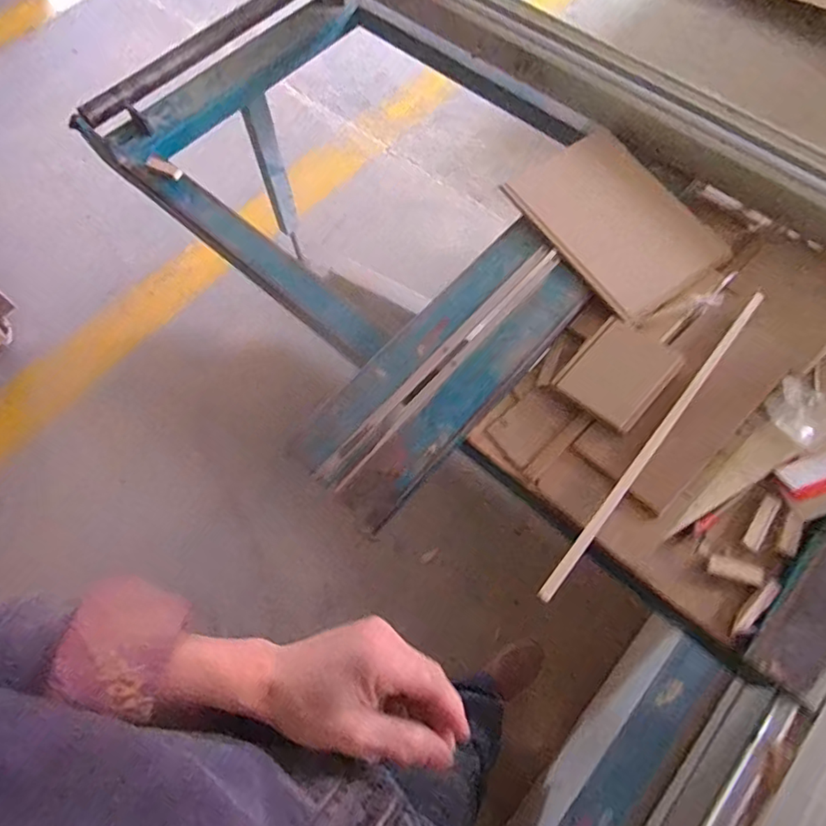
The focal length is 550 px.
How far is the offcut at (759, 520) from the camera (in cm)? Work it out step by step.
Edge pixels: (775, 495), (748, 550)
Actual span ≈ 6.9 cm
Apparent span = √((775 − 748)² + (550 − 495)²) = 61 px
Distance from the camera = focal length × actual span / apparent span = 550 × 6.9 / 61 = 62.2 cm
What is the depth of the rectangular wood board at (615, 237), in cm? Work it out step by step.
Edge pixels: (555, 153), (683, 291)
Actual span ≈ 26.7 cm
Apparent span = √((683 − 555)² + (291 − 153)²) = 188 px
Distance from the camera = focal length × actual span / apparent span = 550 × 26.7 / 188 = 78.1 cm
